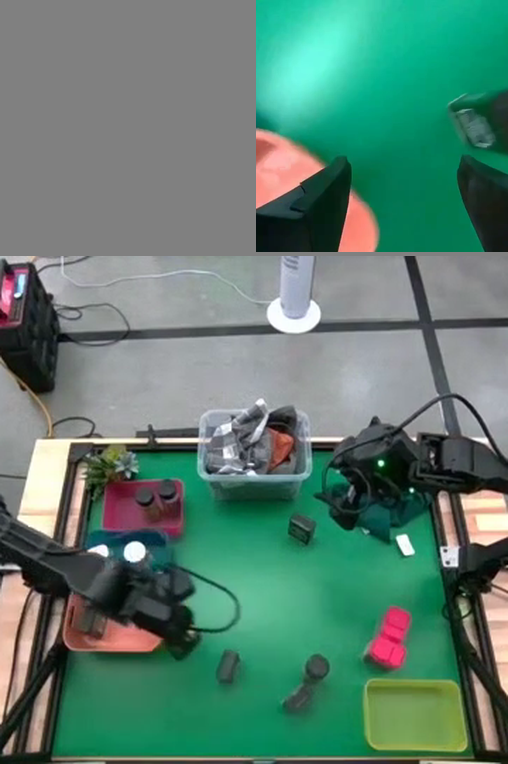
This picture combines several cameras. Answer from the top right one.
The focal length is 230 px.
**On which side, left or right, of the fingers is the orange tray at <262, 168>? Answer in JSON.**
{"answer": "left"}

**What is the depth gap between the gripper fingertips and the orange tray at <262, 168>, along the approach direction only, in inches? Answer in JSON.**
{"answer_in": 4.5}

